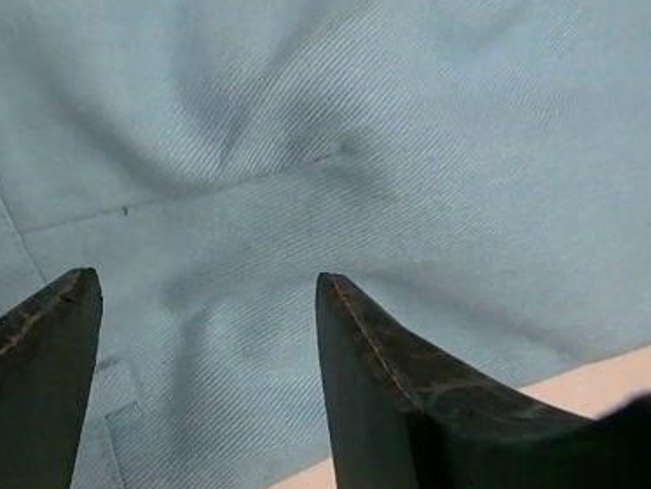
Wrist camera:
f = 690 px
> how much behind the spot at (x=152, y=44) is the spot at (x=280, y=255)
2.7 cm.
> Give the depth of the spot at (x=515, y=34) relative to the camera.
22.7 cm.
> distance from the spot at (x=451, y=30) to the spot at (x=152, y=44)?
9.0 cm.
